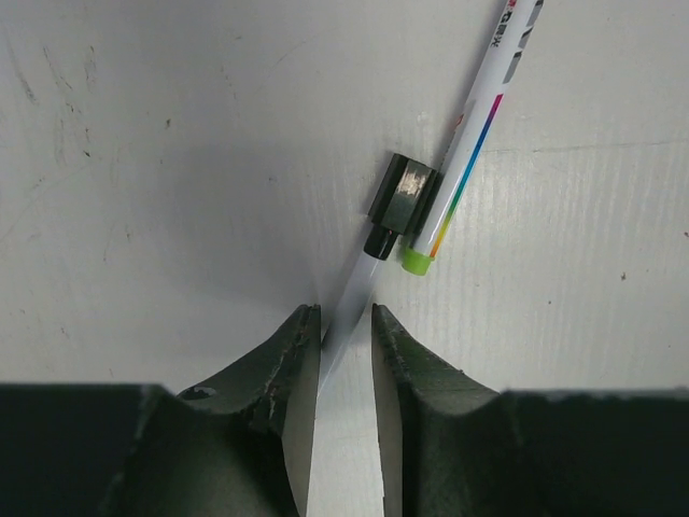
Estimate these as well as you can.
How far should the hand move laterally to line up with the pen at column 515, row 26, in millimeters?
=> right 49 millimeters
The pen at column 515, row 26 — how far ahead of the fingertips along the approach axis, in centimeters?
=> 5.0 centimeters
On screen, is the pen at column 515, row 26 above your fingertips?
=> yes
